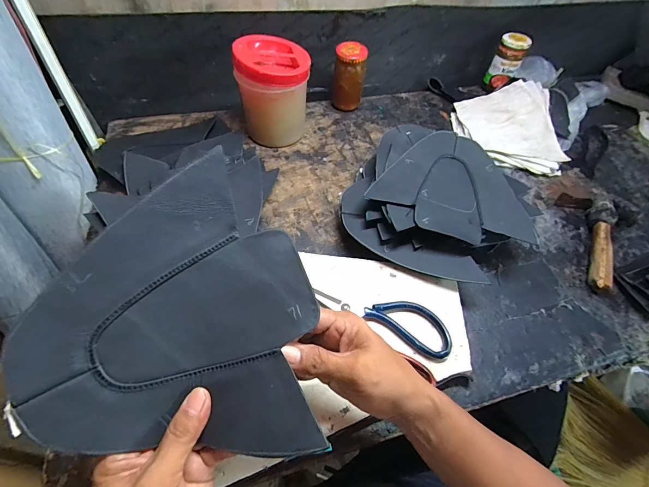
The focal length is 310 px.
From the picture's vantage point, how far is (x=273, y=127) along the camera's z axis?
1.799ft

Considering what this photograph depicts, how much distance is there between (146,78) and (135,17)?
0.329ft

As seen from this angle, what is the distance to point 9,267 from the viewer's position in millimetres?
419

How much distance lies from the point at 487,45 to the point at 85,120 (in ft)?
2.667

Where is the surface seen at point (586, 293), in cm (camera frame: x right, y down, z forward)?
(36.7, 7.0, 43.9)

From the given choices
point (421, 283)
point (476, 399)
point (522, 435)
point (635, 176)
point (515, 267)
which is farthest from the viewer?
point (522, 435)

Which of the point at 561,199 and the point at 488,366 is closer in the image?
the point at 488,366

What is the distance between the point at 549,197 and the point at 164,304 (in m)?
0.613

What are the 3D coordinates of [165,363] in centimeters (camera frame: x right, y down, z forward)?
(-11.2, 8.5, 22.1)

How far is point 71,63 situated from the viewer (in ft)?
1.872

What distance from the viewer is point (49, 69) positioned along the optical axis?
18.01 inches

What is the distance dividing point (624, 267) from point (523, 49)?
18.47 inches

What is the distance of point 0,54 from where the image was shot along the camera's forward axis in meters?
0.350

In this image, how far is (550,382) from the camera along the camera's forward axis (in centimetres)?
36.9

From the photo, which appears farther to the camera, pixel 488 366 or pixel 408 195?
pixel 408 195

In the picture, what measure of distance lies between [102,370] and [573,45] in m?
1.100

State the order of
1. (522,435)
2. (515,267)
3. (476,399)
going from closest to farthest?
(476,399) → (515,267) → (522,435)

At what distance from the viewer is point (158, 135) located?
570 millimetres

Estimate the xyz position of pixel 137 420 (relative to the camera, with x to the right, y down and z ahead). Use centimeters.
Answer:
(-12.5, 11.8, 21.0)

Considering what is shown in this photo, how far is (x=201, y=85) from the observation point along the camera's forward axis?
64.9 centimetres

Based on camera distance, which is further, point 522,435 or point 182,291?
point 522,435

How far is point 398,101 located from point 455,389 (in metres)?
0.594

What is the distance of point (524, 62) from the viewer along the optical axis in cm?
70.5
